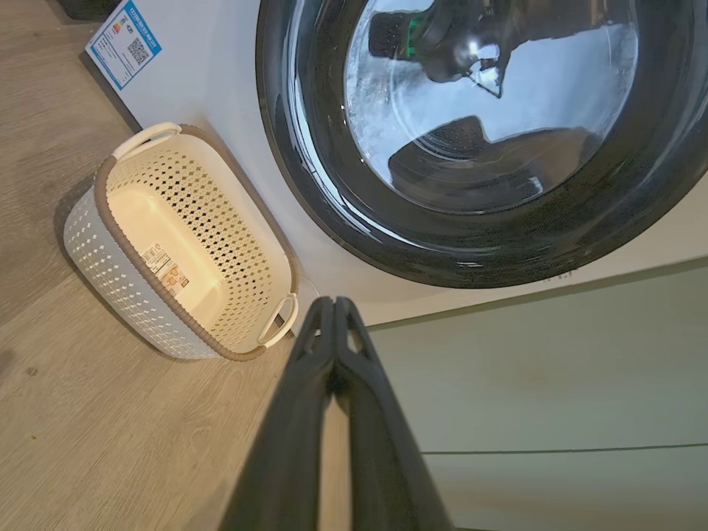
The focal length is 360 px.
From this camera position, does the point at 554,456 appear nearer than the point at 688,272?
No

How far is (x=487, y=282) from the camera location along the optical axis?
490 mm

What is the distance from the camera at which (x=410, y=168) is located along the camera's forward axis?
47.6 centimetres

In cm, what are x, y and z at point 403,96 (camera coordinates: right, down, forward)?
(5.9, -20.6, 43.6)

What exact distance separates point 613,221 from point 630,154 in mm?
75

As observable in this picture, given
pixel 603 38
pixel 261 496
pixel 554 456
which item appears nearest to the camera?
pixel 261 496

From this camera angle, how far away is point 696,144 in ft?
1.171

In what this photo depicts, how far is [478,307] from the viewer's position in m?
0.575

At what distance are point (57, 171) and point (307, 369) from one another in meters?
0.545

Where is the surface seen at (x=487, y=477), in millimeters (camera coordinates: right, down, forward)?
(315, 502, 871)

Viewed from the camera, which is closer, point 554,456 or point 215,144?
point 215,144

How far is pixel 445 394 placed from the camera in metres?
0.728

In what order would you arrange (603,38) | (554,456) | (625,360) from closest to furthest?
(603,38)
(625,360)
(554,456)

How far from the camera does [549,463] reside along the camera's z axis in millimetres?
770

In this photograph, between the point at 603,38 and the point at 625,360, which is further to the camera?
the point at 625,360

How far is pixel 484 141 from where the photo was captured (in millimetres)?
440

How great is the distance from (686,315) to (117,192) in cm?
80.3

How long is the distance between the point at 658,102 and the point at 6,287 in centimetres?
71.0

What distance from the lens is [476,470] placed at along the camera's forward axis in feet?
2.843

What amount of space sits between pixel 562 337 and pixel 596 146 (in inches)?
11.66

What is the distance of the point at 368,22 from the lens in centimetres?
39.7

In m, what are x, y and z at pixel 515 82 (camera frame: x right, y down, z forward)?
(0.178, -0.202, 0.398)

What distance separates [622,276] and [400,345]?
353 millimetres
